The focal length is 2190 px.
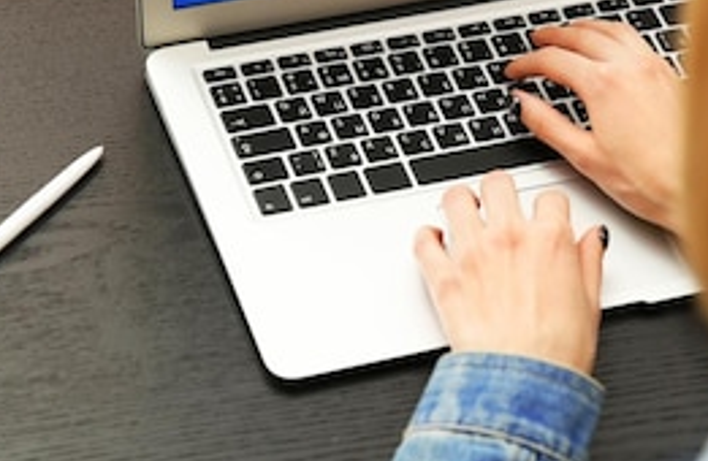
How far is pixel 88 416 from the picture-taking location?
1029mm

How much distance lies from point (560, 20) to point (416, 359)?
0.89ft

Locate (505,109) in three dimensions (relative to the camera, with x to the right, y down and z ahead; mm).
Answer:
(82, -65, 1181)

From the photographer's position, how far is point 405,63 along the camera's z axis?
3.96 ft

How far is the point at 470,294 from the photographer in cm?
106

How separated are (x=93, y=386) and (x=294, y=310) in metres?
0.10

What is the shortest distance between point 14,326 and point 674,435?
1.05 feet

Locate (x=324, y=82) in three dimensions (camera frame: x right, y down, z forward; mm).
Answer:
(-16, -80, 1193)

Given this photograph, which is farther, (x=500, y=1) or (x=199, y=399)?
(x=500, y=1)

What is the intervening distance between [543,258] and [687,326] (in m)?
0.08

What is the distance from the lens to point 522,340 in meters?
1.03

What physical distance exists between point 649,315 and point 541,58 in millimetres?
174

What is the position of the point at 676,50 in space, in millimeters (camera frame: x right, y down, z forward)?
(182, -102, 1230)

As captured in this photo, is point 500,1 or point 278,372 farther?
point 500,1

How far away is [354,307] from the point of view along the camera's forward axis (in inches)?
42.3

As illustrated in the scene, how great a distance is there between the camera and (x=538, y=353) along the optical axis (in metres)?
1.03

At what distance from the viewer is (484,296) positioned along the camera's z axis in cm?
105

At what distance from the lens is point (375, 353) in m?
1.05

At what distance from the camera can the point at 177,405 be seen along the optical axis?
103 centimetres

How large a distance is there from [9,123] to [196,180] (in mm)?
117
